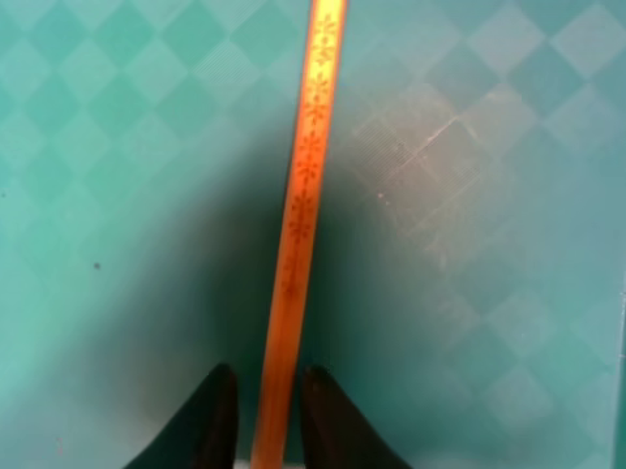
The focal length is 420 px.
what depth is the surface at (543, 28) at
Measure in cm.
9.7 cm.
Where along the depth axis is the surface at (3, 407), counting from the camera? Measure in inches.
3.9 in.
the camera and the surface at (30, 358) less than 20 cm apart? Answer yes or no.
Yes.
